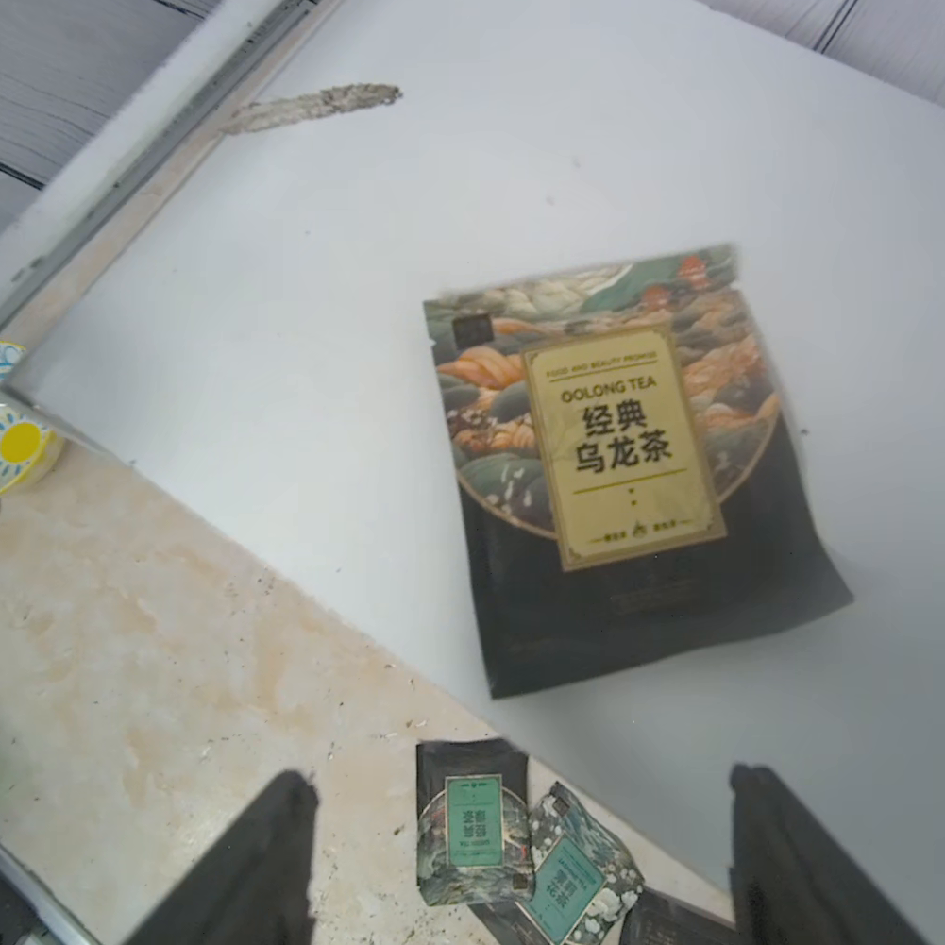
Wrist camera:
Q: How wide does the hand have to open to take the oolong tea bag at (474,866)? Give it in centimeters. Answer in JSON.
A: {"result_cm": 7.2}
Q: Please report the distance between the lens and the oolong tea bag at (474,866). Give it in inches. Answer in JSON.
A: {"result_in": 16.2}
